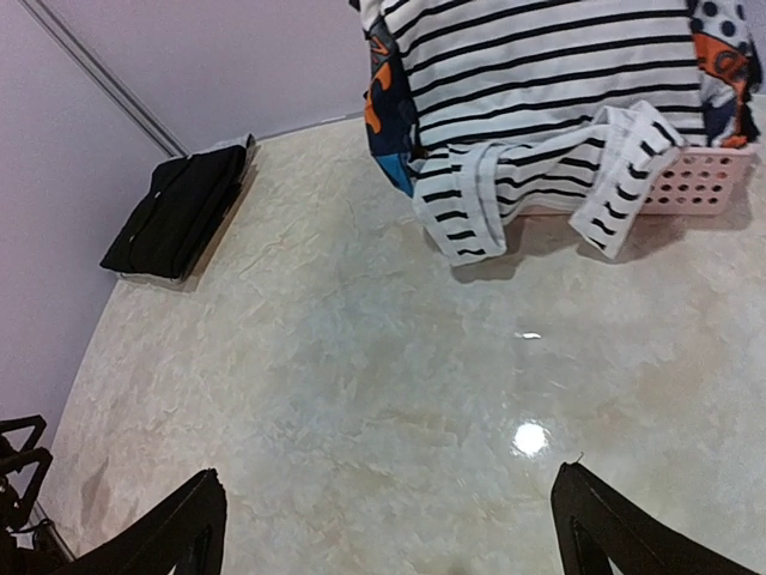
The gripper's vertical error to the striped garment at column 511, row 77, expressed in its own frame, is 115 millimeters up.
To be level with the striped garment at column 511, row 77, the gripper must still advance 234 millimeters.
In this image, the striped garment at column 511, row 77 sits on the gripper's right.
